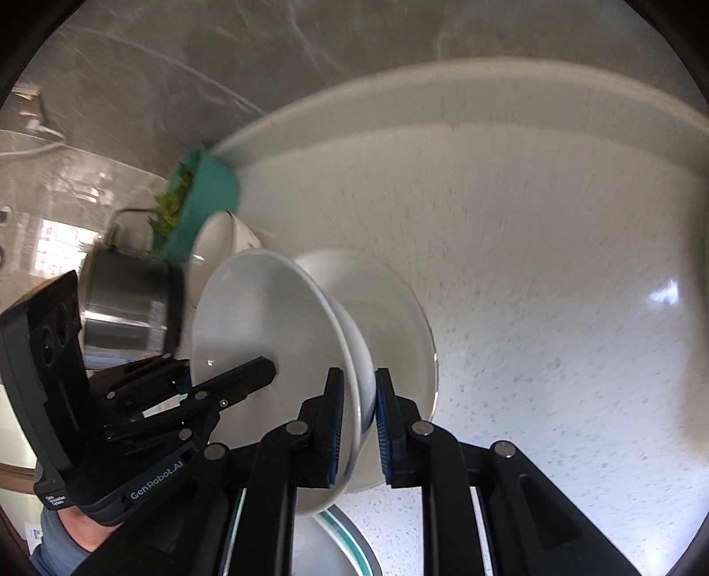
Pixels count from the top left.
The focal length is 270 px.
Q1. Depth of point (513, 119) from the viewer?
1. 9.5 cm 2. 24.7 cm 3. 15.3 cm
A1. 3

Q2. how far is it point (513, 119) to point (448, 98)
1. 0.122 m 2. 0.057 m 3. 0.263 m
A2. 2

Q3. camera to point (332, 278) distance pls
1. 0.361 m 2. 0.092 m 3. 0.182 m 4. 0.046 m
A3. 3

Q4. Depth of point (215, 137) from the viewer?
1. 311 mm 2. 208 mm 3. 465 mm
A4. 1

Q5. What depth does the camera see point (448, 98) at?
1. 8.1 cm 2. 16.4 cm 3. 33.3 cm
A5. 2

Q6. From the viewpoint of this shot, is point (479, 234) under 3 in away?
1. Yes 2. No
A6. 2

